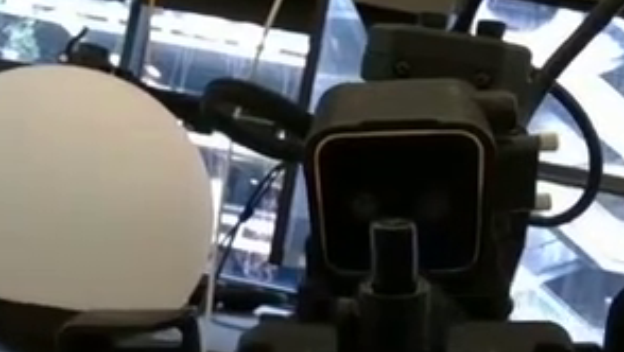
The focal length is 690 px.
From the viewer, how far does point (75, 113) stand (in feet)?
1.40

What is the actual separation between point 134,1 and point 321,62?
2.61m

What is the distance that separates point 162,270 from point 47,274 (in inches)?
2.65

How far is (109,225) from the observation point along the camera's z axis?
410mm

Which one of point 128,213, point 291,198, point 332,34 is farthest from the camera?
point 332,34

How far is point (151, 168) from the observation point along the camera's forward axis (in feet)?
1.44

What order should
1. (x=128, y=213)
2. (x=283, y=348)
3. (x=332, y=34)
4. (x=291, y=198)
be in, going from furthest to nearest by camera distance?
1. (x=332, y=34)
2. (x=291, y=198)
3. (x=128, y=213)
4. (x=283, y=348)

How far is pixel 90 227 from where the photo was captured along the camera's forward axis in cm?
40.5

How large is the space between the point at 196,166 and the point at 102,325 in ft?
0.93

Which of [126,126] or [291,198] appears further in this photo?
[291,198]

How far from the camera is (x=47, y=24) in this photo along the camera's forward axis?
3.35 m

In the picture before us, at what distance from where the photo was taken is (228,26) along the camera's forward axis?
10.735 ft

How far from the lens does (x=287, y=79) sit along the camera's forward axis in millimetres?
3147

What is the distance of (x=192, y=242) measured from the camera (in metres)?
0.45

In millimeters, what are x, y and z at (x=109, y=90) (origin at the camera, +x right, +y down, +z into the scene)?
(-127, -53, 447)

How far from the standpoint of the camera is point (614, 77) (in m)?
3.12

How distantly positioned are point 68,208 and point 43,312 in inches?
2.42

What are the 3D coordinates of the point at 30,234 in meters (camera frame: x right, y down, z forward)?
(-0.160, 0.034, 0.395)

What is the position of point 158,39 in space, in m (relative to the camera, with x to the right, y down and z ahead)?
(-0.708, -0.622, 3.303)

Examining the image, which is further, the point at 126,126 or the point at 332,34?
the point at 332,34

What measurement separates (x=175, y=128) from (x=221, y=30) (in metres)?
2.89

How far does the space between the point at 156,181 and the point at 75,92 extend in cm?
7.2
